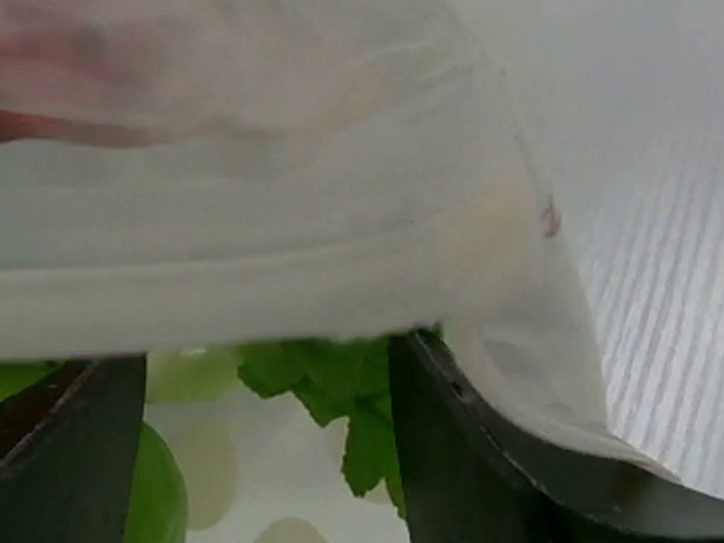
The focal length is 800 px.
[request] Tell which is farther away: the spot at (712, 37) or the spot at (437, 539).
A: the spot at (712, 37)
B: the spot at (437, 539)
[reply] A
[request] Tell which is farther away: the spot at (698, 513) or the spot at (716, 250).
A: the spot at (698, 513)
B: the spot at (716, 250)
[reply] B
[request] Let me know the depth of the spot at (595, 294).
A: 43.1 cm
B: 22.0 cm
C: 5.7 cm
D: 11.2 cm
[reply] B
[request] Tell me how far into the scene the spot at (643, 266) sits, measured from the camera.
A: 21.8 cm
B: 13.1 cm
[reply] A
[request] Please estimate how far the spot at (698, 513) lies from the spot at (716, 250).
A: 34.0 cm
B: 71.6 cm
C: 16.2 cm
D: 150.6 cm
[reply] C
